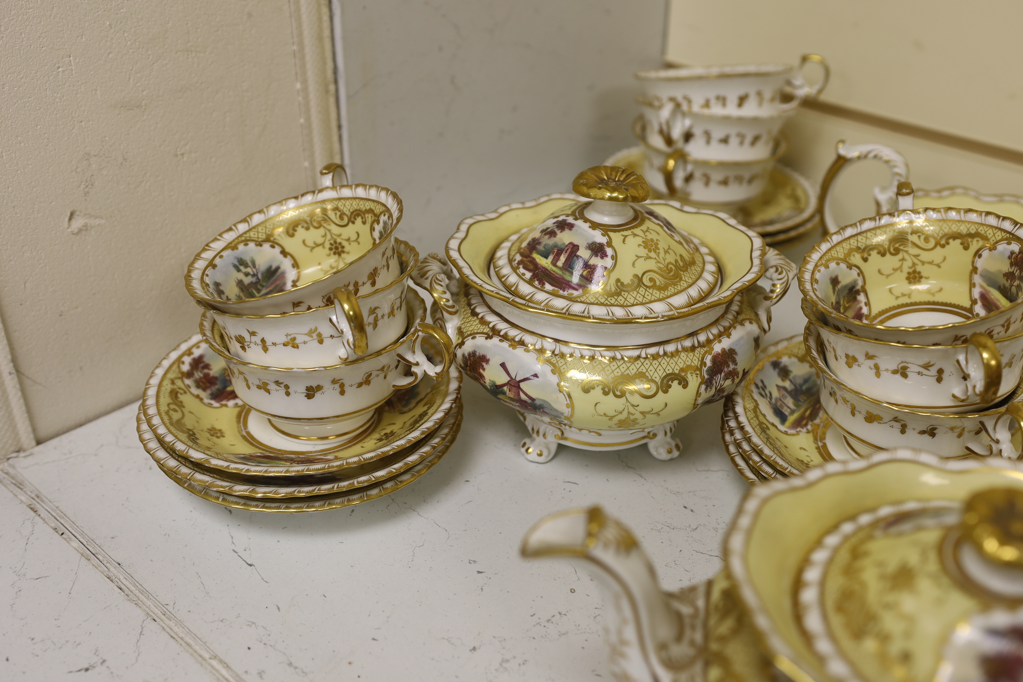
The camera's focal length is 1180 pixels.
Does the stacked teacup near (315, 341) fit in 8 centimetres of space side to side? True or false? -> False.
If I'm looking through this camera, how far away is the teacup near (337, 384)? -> 53.1 centimetres.
